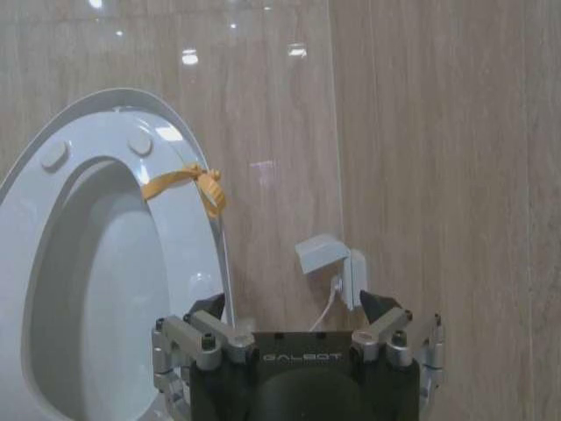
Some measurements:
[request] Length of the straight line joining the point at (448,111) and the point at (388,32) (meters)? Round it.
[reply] Straight line: 0.20 meters.
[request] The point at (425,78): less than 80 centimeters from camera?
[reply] yes
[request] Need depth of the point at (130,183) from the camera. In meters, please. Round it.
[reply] It's about 0.46 meters away.
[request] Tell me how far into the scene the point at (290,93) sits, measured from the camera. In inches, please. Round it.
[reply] It's 29 inches away.
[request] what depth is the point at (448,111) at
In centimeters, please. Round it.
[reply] 38 centimeters, roughly.
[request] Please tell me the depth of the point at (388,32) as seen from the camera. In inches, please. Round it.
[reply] It's about 20 inches away.
